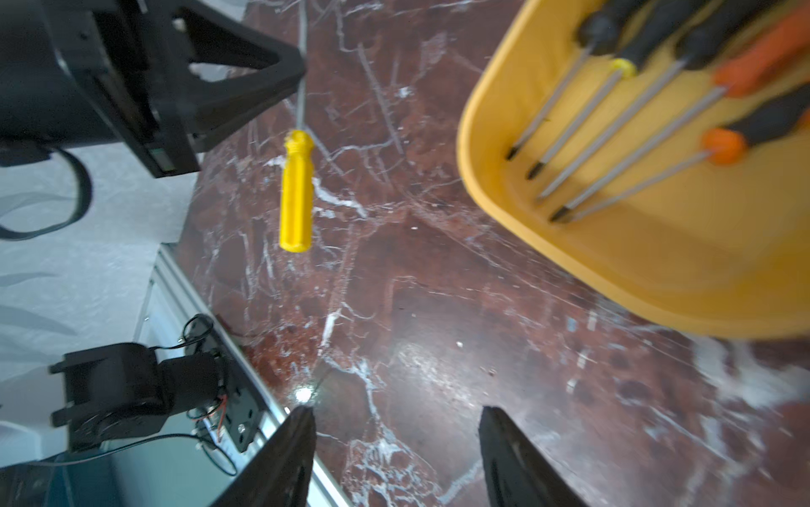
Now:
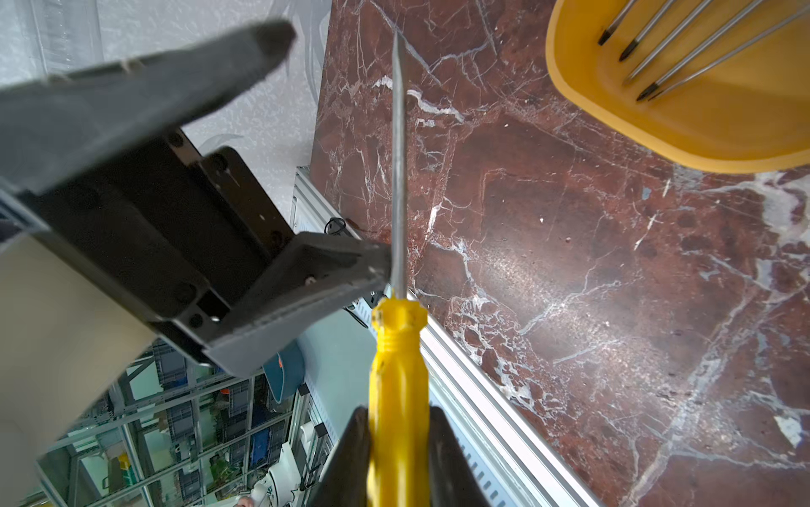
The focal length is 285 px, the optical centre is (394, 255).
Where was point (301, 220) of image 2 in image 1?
[156, 312]
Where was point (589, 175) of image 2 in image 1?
[509, 296]
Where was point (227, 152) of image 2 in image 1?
moved
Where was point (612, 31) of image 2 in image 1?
[519, 147]
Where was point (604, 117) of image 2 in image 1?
[534, 241]
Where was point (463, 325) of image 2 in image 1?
[366, 484]
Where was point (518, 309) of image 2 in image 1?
[437, 464]
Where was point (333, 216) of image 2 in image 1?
[200, 311]
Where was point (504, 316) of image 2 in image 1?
[420, 473]
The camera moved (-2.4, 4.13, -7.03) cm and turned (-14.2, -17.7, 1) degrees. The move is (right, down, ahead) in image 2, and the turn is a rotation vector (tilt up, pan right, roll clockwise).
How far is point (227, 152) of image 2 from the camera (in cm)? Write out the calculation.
In image 1: it moved, so can't triangulate
Estimated depth ≈ 12.8 cm
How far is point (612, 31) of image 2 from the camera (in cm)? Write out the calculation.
In image 1: (519, 147)
Lens distortion: small, but non-square pixels can throw off triangulation
Estimated depth ≈ 21.1 cm
